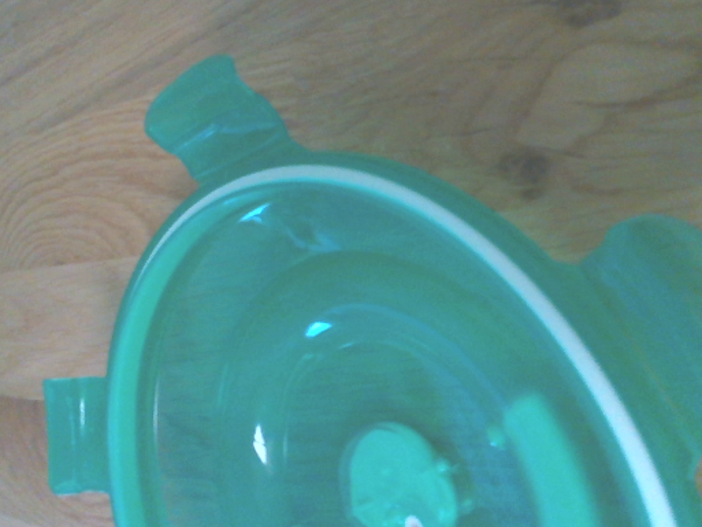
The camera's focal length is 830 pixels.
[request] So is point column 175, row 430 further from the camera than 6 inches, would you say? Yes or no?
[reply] Yes.
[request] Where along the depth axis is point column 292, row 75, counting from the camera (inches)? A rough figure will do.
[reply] Roughly 8 inches.
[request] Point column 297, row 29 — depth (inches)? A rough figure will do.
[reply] Roughly 8 inches.
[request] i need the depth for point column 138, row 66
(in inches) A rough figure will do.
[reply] Roughly 10 inches.
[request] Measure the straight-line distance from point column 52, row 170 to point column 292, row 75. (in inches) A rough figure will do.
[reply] Roughly 5 inches.
